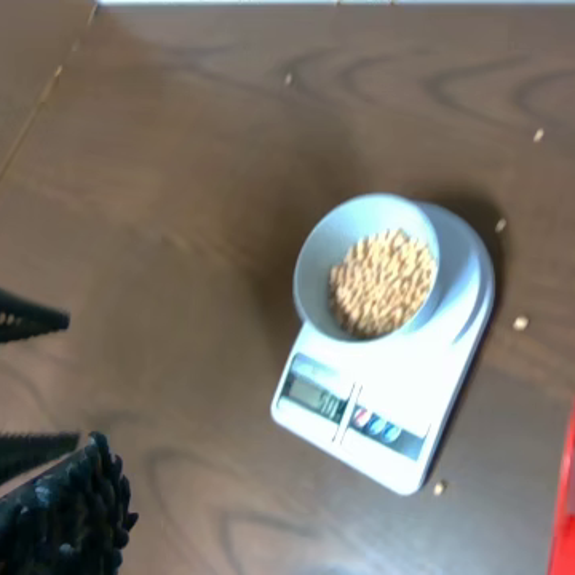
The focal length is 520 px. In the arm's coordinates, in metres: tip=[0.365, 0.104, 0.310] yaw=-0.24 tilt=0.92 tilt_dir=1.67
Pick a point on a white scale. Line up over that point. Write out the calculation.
White scale: at (363, 398)
Spot straight below the gripper: (549, 506)
Gap right in the picture ≈ -0.132 m
Gap up in the picture ≈ 0.083 m
Picture right, in the arm's axes = (cos(yaw), sin(yaw)) = (cos(-0.24), sin(-0.24)) = (0.971, -0.238)
Picture up, in the arm's axes = (-sin(yaw), cos(yaw)) = (0.238, 0.971)
Move = gap right × picture right + gap up × picture up = -0.132 × (0.971, -0.238) + 0.083 × (0.238, 0.971) = (-0.108, 0.112) m
Goal = tip + move = (0.365, 0.104) + (-0.108, 0.112) = (0.257, 0.216) m
Distance to move = √((-0.108)² + 0.112²) = 0.156 m
Already lined up (within 0.02 m)? 0.156 ≥ 0.02, so no
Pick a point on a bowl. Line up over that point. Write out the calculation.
Bowl: at (371, 214)
Spot straight below the gripper: (549, 506)
Gap right in the picture ≈ -0.100 m
Gap up in the picture ≈ 0.218 m
Picture right, in the arm's axes = (cos(yaw), sin(yaw)) = (cos(-0.24), sin(-0.24)) = (0.971, -0.238)
Picture up, in the arm's axes = (-sin(yaw), cos(yaw)) = (0.238, 0.971)
Move = gap right × picture right + gap up × picture up = -0.100 × (0.971, -0.238) + 0.218 × (0.238, 0.971) = (-0.045, 0.235) m
Goal = tip + move = (0.365, 0.104) + (-0.045, 0.235) = (0.320, 0.339) m
Distance to move = √((-0.045)² + 0.235²) = 0.239 m
Already lined up (within 0.02 m)? 0.239 ≥ 0.02, so no
